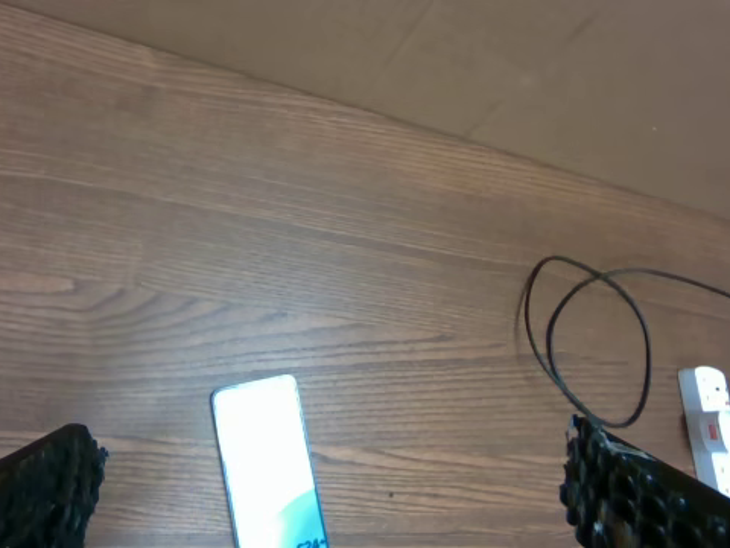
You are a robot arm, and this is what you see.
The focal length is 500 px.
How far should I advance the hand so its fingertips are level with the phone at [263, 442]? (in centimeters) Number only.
25
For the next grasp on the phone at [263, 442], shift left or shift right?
left
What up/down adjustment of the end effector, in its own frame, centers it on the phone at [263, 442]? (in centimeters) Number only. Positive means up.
-25
